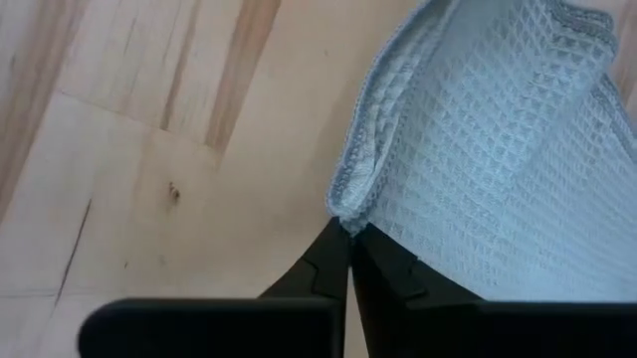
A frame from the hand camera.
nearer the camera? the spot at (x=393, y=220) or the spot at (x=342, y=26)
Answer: the spot at (x=342, y=26)
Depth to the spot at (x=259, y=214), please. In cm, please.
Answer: 10.3 cm
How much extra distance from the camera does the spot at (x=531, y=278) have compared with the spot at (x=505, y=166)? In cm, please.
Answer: 2.7 cm
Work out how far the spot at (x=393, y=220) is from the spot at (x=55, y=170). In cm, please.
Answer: 10.7 cm
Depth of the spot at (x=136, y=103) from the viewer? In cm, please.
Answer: 8.2 cm
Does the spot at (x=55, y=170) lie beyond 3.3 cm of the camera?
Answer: yes
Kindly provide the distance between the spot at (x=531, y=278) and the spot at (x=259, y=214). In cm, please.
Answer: 17.5 cm
